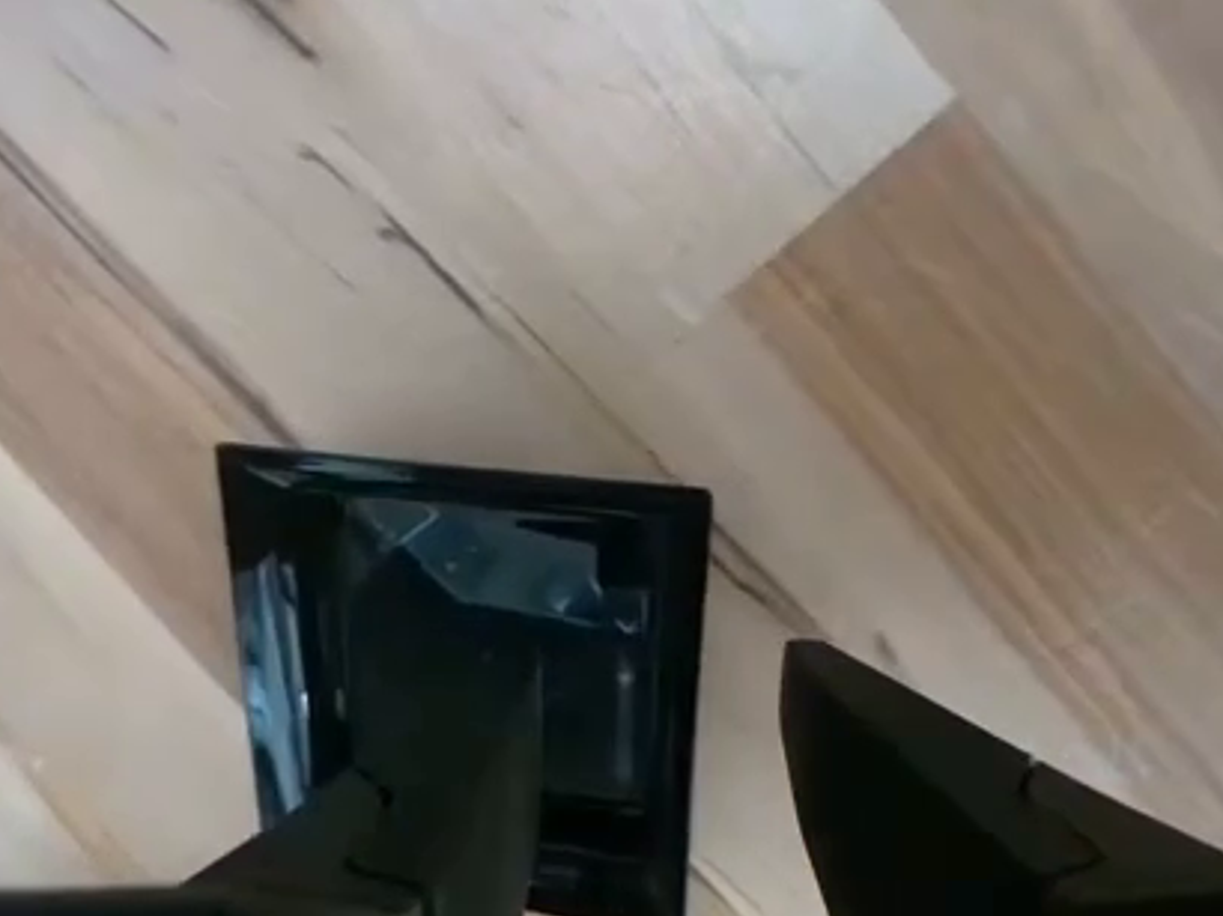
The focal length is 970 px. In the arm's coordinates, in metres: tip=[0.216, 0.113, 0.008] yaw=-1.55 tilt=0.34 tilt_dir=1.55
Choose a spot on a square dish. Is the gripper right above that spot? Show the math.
Square dish: pixel (624, 556)
Going straight down, the gripper lands at: (712, 604)
Offset right in the image ~ -0.012 m
Offset up in the image ~ 0.005 m
Image right, in the arm's axes = (cos(yaw), sin(yaw)) = (cos(-1.55), sin(-1.55)) = (0.021, -1.000)
Image up, in the arm's axes = (-sin(yaw), cos(yaw)) = (1.000, 0.021)
Move = offset right * image right + offset up * image up = -0.012 * (0.021, -1.000) + 0.005 * (1.000, 0.021) = (0.005, 0.012) m
Target = tip + move = (0.216, 0.113) + (0.005, 0.012) = (0.221, 0.125) m
Length of the move = sqrt(0.005**2 + 0.012**2) = 0.013 m
Lined up (within 0.02 m)? 0.013 < 0.02, so yes
